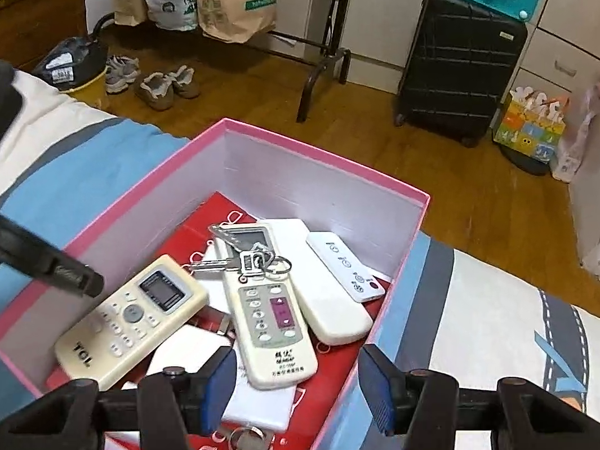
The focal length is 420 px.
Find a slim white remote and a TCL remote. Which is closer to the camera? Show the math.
Slim white remote: at (345, 266), depth ≈ 38.4 cm
TCL remote: at (133, 316), depth ≈ 29.1 cm
Comparison: 29.1 < 38.4
Closer: TCL remote
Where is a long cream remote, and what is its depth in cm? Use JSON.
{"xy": [271, 305], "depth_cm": 32.8}
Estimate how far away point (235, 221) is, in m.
0.396
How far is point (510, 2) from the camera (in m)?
1.010
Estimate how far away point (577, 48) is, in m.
1.166
